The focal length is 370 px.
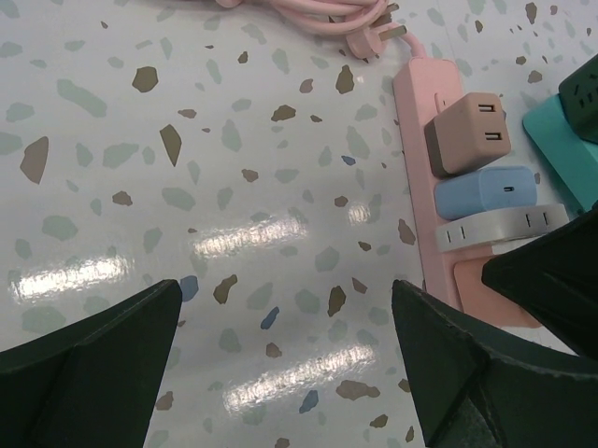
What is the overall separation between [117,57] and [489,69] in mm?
301

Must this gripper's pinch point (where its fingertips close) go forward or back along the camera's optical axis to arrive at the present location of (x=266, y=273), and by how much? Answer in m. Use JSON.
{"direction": "forward", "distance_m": 0.085}

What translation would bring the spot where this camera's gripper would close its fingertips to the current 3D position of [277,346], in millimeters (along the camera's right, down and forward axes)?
(-9, 51, 79)

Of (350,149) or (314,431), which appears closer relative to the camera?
(314,431)

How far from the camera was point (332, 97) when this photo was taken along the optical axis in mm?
269

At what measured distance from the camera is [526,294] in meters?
0.183

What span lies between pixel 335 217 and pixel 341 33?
0.130 m

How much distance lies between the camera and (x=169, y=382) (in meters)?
0.206

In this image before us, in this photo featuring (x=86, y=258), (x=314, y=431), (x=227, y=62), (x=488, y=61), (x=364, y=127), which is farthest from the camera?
(x=488, y=61)

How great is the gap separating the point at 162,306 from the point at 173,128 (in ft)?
0.465

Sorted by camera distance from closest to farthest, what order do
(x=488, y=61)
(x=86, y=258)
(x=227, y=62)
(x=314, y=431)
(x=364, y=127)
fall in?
(x=86, y=258), (x=314, y=431), (x=227, y=62), (x=364, y=127), (x=488, y=61)

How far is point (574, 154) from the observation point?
295mm

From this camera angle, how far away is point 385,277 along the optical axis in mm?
258

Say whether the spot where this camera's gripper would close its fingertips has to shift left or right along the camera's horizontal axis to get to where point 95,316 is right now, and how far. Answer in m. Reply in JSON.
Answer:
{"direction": "left", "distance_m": 0.050}

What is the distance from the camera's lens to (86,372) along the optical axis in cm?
8.2

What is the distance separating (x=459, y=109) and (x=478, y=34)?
6.34 inches

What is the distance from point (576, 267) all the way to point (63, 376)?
19.3 cm

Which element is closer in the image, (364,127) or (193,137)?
(193,137)

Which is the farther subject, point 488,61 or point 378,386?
point 488,61

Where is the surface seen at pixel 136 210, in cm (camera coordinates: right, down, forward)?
(-10.0, -1.0, 21.6)

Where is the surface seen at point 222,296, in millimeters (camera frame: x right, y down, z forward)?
(-50, 42, 223)

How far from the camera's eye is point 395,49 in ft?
0.966

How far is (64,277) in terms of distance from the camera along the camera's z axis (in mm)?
199

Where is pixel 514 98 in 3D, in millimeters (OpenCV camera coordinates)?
(190, -117, 327)

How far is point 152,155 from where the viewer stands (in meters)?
0.224

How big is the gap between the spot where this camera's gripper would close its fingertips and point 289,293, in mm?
89

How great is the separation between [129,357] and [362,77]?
252mm
